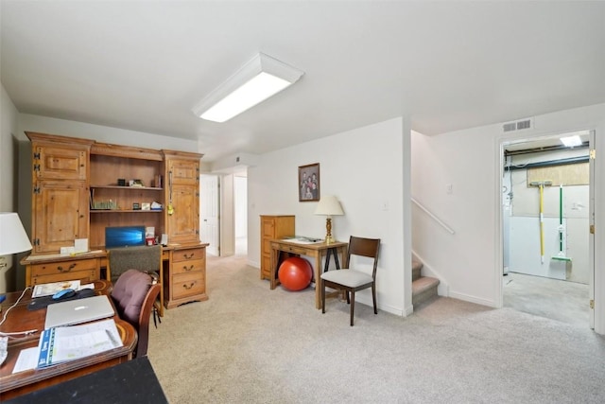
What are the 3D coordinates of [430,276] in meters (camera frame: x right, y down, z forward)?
(1.87, 1.09, 3.96)

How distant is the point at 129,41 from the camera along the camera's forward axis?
1700mm

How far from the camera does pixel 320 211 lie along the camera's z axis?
3.66m

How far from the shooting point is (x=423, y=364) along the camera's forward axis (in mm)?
2191

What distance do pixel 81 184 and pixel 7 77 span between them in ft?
3.73

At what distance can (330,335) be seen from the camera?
2695mm

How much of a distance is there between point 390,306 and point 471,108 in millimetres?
2374

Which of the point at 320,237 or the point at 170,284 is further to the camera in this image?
the point at 320,237

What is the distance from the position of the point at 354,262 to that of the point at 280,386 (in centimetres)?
204

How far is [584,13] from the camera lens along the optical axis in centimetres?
146

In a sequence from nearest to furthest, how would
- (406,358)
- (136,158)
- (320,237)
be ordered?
(406,358) → (136,158) → (320,237)

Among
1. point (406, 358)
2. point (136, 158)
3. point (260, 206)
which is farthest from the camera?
point (260, 206)

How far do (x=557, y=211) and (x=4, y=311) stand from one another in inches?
270

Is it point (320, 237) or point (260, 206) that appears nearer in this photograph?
point (320, 237)

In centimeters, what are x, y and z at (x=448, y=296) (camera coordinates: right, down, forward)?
(202, 131, 376)

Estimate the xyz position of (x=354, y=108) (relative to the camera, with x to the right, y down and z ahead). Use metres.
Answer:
(0.56, -1.00, 2.89)

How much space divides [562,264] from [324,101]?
5.03 metres

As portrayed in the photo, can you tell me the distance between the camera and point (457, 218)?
372 cm

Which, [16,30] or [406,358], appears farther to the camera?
[406,358]

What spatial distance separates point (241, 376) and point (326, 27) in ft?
8.06

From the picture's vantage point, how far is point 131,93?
2.48 meters

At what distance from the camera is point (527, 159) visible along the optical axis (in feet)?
16.7

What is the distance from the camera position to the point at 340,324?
2.94 meters
